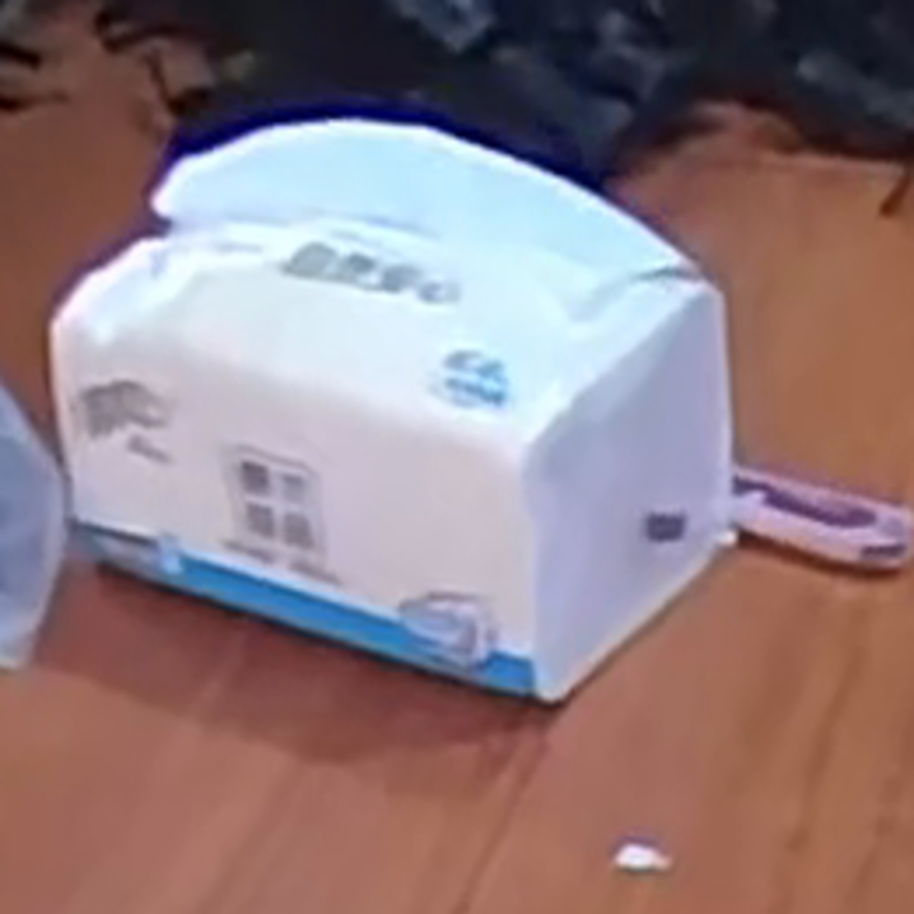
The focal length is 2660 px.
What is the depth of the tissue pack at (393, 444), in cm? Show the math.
Edges: (55, 410), (731, 410)
Actual size ≈ 15.8 cm
Size in pixels = 731 - 55 = 676 px
Depth = focal length · actual size / size in pixels = 2660 · 15.8 / 676 = 62.2 cm
